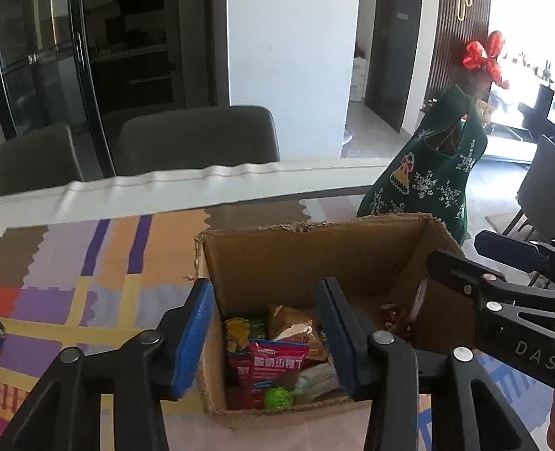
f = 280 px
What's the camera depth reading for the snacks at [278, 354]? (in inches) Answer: 9.1 inches or so.
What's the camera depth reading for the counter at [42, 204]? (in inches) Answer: 18.5 inches or so.
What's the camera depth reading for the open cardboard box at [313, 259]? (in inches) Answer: 10.4 inches or so.
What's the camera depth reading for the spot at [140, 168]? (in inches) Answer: 22.3 inches or so.
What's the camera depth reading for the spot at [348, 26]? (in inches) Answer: 39.9 inches or so.
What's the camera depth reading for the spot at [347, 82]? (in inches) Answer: 47.9 inches or so.
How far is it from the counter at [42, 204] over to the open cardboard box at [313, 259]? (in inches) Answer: Looks like 24.1 inches.
